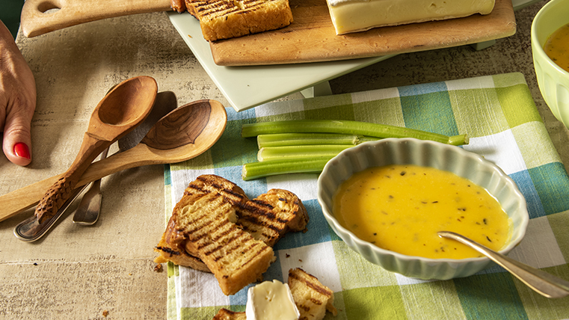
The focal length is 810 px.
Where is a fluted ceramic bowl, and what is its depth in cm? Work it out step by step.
Pixel: (434, 161)
Edge pixels: (318, 180), (527, 219)
Span in the image = √((527 - 318)² + (219 - 180)²) = 213 px
Physical span ≈ 15.1 cm
Distance from the camera = focal length × physical span / span in the image = 810 × 15.1 / 213 = 57.4 cm
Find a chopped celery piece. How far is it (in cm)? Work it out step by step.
Pixel: (348, 128)
Edge pixels: (245, 124), (467, 137)
Span in the image = √((467 - 245)² + (137 - 124)²) = 222 px
Physical span ≈ 18.1 cm
Distance from the camera = focal length × physical span / span in the image = 810 × 18.1 / 222 = 66.0 cm
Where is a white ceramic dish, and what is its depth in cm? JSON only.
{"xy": [302, 77], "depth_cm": 68.7}
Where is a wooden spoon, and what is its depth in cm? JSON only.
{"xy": [150, 151], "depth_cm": 65.6}
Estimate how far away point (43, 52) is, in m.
0.792
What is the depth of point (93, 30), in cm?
81.3
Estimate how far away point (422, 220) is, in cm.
55.7
